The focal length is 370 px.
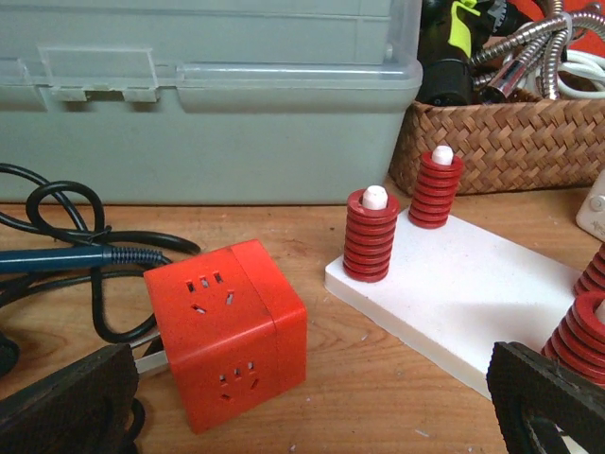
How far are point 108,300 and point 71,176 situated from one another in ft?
0.403

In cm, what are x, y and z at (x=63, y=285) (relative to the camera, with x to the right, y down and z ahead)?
(-16.4, 3.6, 24.4)

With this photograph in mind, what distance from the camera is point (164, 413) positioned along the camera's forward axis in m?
0.179

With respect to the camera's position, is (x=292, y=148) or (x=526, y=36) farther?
(x=526, y=36)

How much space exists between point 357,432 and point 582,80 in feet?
1.294

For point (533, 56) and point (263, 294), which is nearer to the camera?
point (263, 294)

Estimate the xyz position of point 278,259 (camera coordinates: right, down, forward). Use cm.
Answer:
(-2.2, 2.1, 27.2)

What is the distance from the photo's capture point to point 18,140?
0.272m

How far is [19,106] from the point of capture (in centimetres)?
25.2

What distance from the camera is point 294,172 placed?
0.296m

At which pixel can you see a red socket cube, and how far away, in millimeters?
(228,345), 146 millimeters

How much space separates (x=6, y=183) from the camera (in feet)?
0.986

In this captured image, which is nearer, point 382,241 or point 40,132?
point 382,241

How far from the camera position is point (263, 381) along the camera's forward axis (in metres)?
0.172

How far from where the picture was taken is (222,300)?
0.527 ft

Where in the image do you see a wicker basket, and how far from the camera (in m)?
(501,142), 0.310 m

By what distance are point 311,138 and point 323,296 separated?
116 millimetres

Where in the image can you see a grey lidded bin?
[209, 105]

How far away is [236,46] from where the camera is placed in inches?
9.56

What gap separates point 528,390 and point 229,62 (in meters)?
0.245
